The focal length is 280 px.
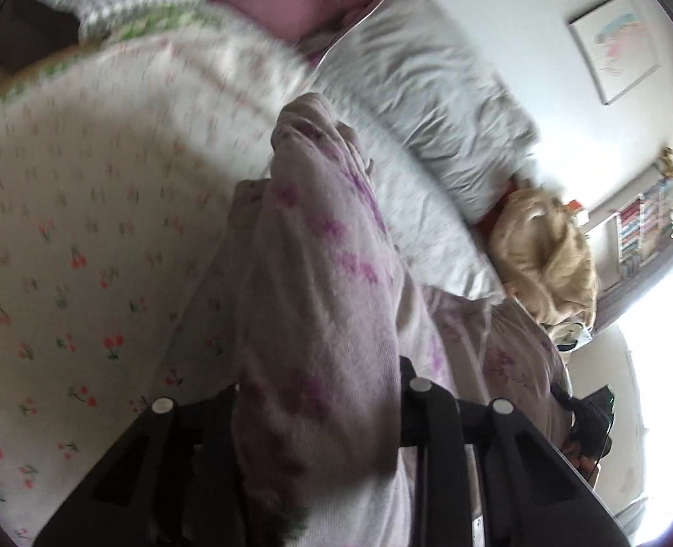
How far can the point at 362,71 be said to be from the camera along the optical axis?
0.55 m

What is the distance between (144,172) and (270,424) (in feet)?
0.70

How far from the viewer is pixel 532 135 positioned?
29.87 inches

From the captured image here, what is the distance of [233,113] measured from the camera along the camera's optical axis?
280 mm

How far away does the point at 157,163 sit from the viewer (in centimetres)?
18.7

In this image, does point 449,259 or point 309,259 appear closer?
point 309,259

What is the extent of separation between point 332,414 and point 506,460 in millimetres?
48

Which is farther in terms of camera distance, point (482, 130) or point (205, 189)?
point (482, 130)

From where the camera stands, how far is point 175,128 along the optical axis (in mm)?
214

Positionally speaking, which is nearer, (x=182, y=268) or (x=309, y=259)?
(x=309, y=259)

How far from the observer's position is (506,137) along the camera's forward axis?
2.394 ft

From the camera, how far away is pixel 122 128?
0.17 m

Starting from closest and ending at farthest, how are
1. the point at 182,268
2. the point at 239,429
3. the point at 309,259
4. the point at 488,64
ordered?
the point at 239,429 → the point at 309,259 → the point at 182,268 → the point at 488,64

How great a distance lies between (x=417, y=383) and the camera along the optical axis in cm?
8.0

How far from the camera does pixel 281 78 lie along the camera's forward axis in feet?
1.09

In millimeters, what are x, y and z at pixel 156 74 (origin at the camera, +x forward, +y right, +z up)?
(218, -218, 239)

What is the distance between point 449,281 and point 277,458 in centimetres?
50.4

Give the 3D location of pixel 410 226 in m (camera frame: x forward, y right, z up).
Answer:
(0.468, 0.128, 0.081)

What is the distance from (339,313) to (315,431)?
1.40 inches

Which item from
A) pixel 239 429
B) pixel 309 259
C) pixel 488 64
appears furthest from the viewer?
pixel 488 64

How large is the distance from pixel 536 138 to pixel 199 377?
3.922ft

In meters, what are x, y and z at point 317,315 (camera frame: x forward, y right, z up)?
(0.081, -0.006, -0.012)

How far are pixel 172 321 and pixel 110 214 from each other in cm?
8.8
